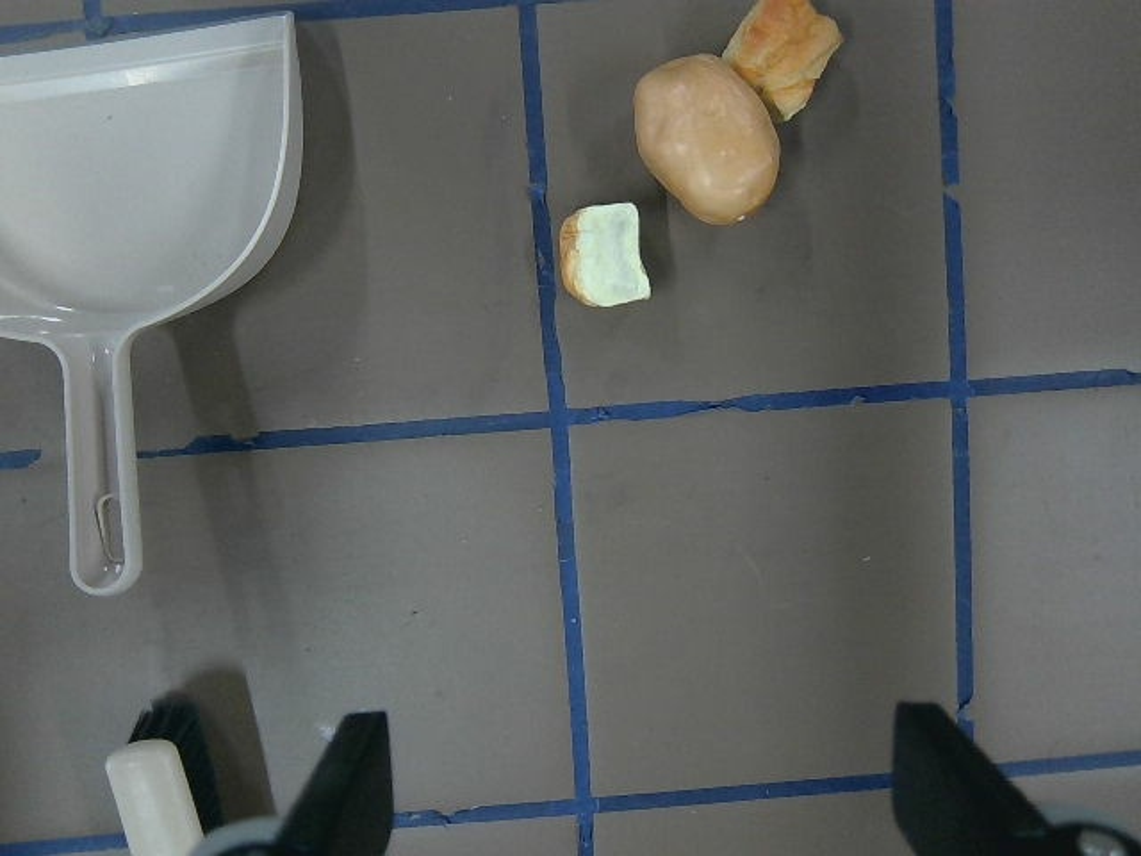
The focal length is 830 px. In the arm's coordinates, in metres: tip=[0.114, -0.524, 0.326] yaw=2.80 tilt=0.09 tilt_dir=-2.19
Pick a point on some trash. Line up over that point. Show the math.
Trash: pixel (703, 138)
Where the gripper would land: (583, 511)
Gap right in the image ≈ 0.062 m
Gap up in the image ≈ 0.195 m
Image right, in the arm's axes = (cos(yaw), sin(yaw)) = (cos(2.80), sin(2.80)) = (-0.942, 0.335)
Image up, in the arm's axes = (-sin(yaw), cos(yaw)) = (-0.335, -0.942)
Move = gap right * image right + gap up * image up = 0.062 * (-0.942, 0.335) + 0.195 * (-0.335, -0.942) = (-0.124, -0.163) m
Goal = tip + move = (0.114, -0.524) + (-0.124, -0.163) = (-0.010, -0.687) m
Distance to move = sqrt((-0.124)^2 + (-0.163)^2) = 0.205 m
Lined up already (within 0.02 m)? 0.205 >= 0.02, so no
